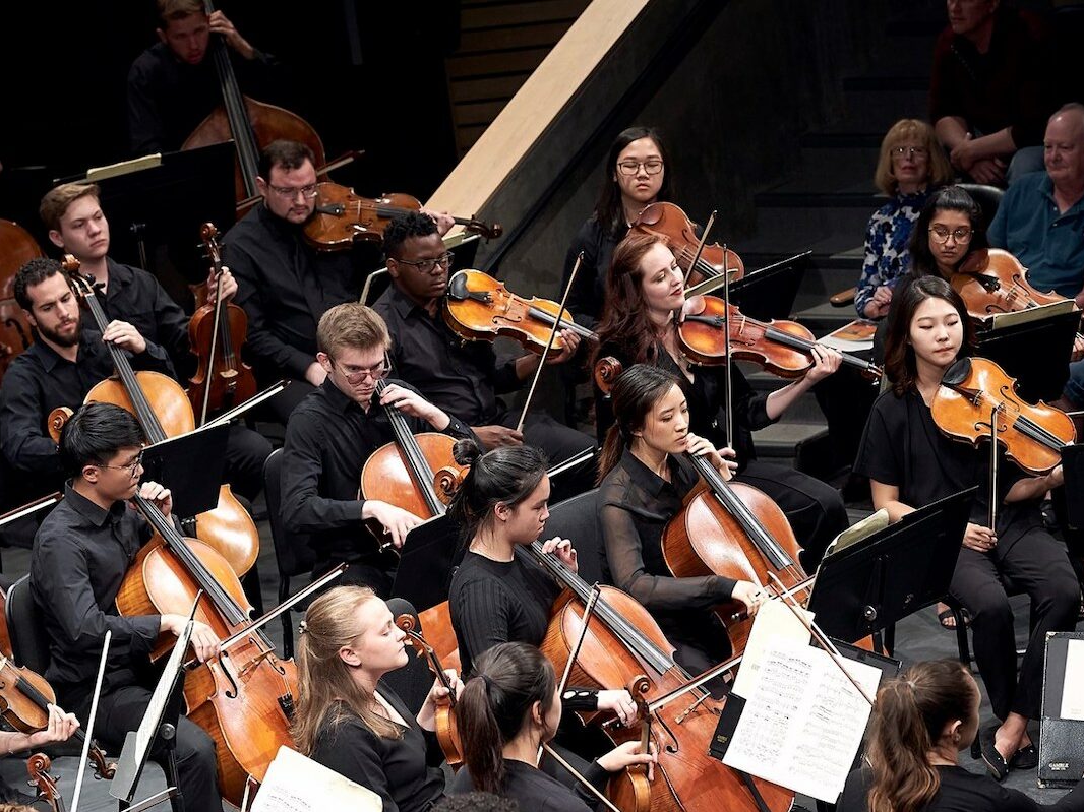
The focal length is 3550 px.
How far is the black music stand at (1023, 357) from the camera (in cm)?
1086.7
